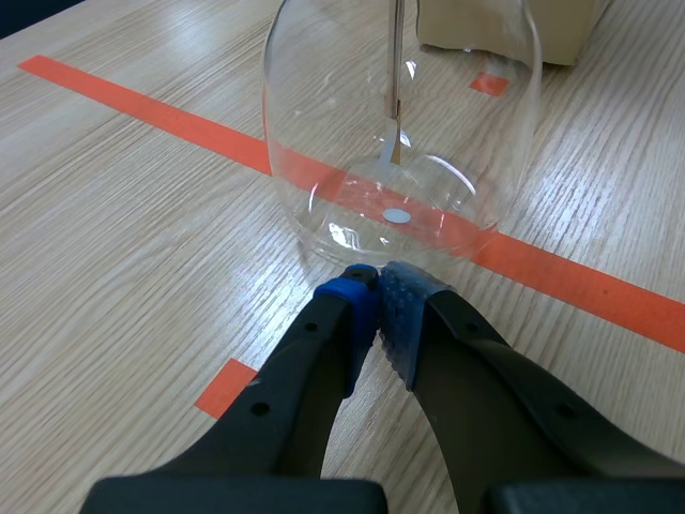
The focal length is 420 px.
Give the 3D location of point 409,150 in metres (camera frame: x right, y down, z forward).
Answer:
(0.031, -0.058, 0.209)

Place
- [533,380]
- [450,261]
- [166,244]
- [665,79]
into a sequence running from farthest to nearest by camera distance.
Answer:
[665,79] > [166,244] > [450,261] > [533,380]

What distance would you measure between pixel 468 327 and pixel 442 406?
20 mm

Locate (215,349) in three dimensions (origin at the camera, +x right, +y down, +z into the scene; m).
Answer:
(-0.048, 0.031, 0.155)

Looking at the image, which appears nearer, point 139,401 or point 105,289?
point 139,401

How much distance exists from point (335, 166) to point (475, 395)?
0.492 feet

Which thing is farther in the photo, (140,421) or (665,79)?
(665,79)

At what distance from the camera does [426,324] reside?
100 millimetres

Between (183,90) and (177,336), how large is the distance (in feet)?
0.601

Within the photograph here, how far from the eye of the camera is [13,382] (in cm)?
15.4

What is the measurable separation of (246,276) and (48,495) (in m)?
0.095

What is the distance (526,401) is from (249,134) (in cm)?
20.8

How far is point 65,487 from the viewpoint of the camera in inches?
5.13

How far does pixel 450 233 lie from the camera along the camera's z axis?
175mm

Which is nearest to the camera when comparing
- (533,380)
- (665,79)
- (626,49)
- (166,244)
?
(533,380)

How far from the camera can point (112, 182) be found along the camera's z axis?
219 mm

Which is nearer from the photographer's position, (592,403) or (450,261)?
(592,403)

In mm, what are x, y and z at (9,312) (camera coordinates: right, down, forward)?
(-141, 19, 174)

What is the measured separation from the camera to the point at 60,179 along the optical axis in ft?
0.740

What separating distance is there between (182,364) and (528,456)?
12.3 centimetres

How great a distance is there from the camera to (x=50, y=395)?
0.490ft

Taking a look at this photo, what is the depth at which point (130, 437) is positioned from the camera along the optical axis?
138 mm

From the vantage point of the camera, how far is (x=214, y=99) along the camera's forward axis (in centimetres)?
25.9
